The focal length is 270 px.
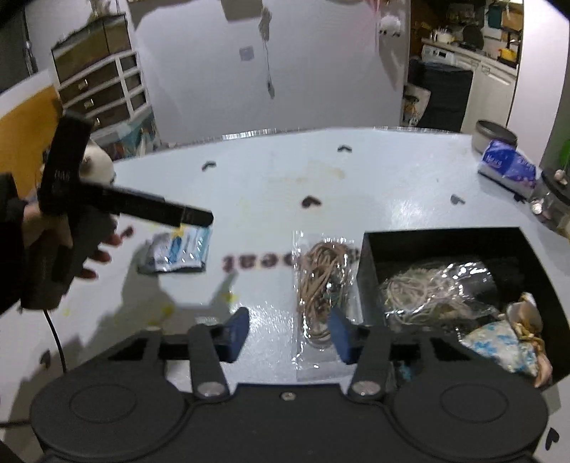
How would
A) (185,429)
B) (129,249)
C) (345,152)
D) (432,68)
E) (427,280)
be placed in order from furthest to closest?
(432,68), (345,152), (129,249), (427,280), (185,429)

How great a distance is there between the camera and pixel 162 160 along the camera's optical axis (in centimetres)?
52.0

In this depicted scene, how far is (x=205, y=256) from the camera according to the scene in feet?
1.049

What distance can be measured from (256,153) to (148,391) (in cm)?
49.0

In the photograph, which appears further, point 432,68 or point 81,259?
point 432,68

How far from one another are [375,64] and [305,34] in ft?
1.046

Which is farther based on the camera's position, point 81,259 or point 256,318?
point 256,318

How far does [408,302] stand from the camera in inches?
8.58

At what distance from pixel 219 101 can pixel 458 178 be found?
101.1 cm

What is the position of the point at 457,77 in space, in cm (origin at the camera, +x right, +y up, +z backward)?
(81.9, 83.7, -90.9)

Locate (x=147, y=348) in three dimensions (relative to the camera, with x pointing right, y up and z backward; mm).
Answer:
(-45, -32, -70)

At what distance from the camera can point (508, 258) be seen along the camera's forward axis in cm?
24.0

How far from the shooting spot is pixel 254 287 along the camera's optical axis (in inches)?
11.28

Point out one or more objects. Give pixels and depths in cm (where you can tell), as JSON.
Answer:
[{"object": "cat-shaped ornament", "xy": [98, 167], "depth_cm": 44.0}, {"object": "tissue pack", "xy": [508, 166], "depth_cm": 34.9}, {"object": "packet", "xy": [178, 249], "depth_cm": 32.2}, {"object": "lidded jar", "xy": [552, 198]}, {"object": "metal tin", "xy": [495, 134], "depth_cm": 40.8}, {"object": "black box", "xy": [371, 256]}]

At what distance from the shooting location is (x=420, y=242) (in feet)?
0.784

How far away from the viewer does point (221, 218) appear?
368 mm

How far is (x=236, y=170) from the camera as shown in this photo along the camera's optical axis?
1.485 feet

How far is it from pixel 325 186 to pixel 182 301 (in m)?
0.264
